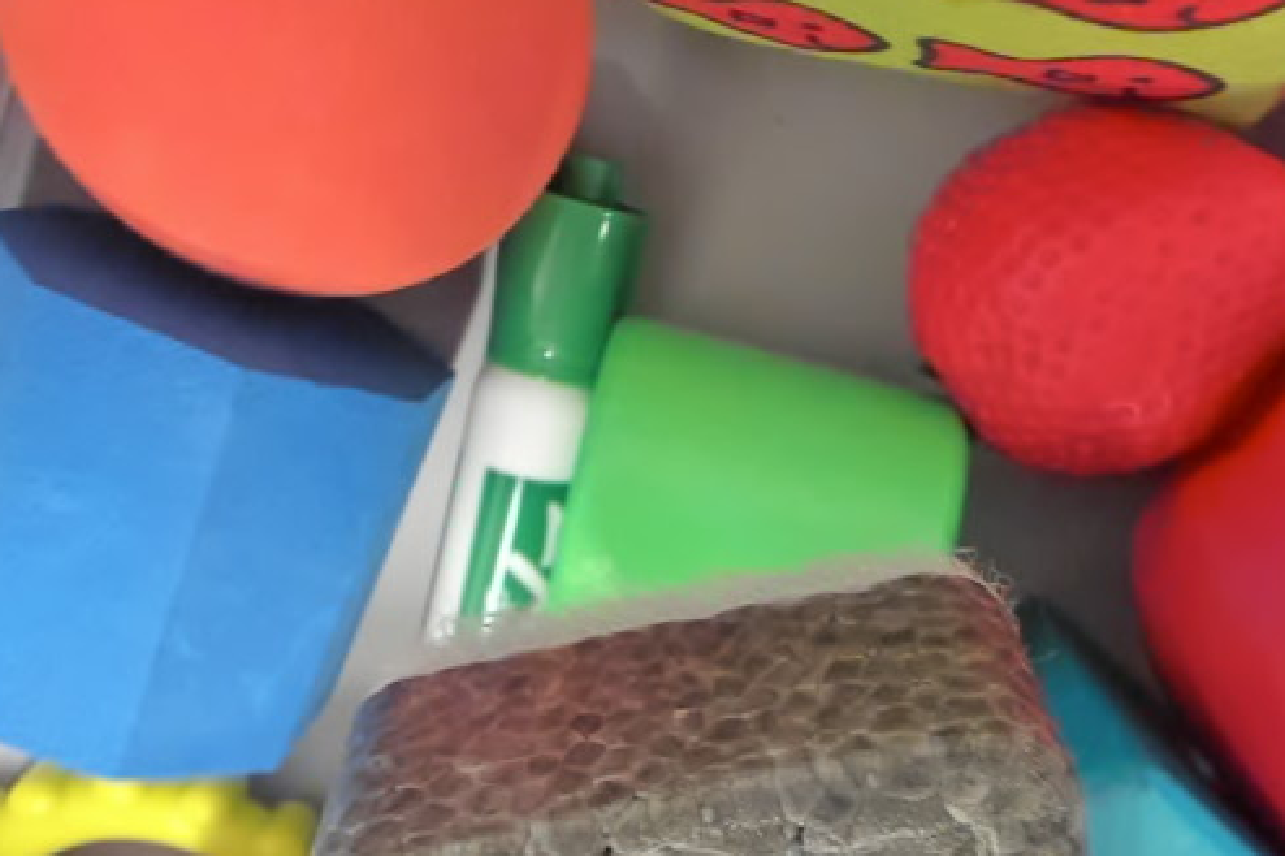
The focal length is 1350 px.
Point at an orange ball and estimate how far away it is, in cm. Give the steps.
Location: (308, 115)
Edges: (35, 119), (578, 119)
Apparent span = 578 - 35 = 543 px
Physical span ≈ 5.2 cm
Depth = focal length × physical span / apparent span = 1350 × 5.2 / 543 = 12.9 cm
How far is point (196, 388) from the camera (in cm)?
13.2
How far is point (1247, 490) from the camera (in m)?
0.146
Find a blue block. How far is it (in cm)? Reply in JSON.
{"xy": [180, 451], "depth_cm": 13.4}
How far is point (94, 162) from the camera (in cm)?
12.9
